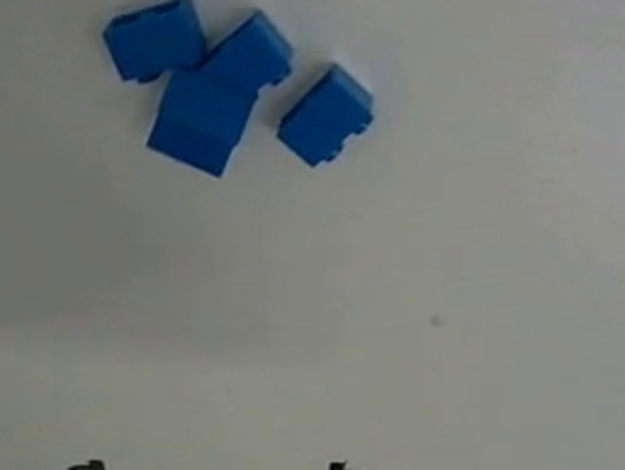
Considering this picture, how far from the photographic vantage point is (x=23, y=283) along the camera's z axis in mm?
213

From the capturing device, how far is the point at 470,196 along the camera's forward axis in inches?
7.54

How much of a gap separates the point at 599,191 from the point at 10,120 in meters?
0.116

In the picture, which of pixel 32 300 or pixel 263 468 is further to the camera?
pixel 263 468

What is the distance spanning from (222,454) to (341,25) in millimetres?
112

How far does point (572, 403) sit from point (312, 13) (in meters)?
0.105

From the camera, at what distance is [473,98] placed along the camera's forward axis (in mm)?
181

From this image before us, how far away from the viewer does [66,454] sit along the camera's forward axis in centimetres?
24.0

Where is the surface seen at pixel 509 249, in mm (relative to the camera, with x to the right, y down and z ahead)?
(40, 3, 197)

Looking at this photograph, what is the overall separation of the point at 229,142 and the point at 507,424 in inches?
3.77

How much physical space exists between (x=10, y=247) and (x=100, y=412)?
0.050m

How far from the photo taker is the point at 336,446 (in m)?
0.231

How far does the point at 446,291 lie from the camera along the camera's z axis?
0.669 ft

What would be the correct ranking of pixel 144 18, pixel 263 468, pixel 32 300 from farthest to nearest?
pixel 263 468 > pixel 32 300 > pixel 144 18

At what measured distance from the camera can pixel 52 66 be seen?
18.5 cm

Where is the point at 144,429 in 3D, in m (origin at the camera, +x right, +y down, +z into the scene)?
(-0.042, 0.049, 0.233)

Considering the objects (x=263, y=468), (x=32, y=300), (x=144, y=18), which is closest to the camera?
(x=144, y=18)

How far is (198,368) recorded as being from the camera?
0.725 feet

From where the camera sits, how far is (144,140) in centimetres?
19.2

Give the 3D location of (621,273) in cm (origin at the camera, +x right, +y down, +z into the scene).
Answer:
(6.3, 0.8, 19.8)

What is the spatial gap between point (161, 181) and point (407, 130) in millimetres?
50

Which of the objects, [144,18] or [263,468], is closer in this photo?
[144,18]
